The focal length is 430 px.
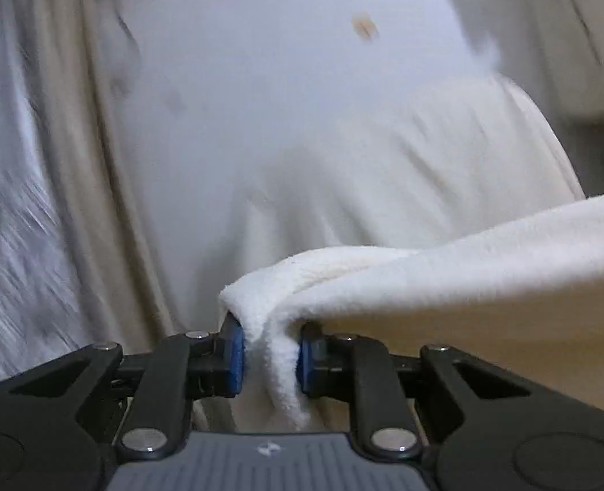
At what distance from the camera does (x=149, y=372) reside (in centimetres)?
8.2

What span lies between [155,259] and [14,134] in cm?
59.1

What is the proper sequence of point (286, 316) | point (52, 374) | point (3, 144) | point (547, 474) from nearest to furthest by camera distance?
point (547, 474) → point (52, 374) → point (286, 316) → point (3, 144)

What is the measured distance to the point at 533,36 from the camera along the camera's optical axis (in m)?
0.992

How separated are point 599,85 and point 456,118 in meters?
0.386

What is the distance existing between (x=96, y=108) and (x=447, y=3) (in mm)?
1088

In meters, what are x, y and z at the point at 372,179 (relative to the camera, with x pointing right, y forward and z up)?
(0.135, 0.792, 0.124)

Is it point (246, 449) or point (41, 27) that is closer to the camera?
point (246, 449)

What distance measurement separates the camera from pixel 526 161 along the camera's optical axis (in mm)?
762

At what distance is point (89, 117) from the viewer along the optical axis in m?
1.044

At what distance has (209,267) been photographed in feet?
4.116

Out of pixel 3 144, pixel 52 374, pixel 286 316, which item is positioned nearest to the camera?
pixel 52 374

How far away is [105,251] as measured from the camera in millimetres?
1043

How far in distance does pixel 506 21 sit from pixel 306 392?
1.295 meters

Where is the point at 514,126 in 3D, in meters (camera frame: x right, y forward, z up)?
(0.447, 0.779, 0.240)

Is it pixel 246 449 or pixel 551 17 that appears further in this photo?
pixel 551 17

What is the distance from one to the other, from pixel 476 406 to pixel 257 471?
0.138 ft

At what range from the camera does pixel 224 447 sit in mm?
63

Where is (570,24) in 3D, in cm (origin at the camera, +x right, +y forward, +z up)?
(68.9, 79.6, 53.8)

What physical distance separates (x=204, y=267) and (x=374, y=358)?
1206 mm

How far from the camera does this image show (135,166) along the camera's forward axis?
1257mm

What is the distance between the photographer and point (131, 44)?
48.46 inches

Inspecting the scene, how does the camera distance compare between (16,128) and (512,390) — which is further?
(16,128)
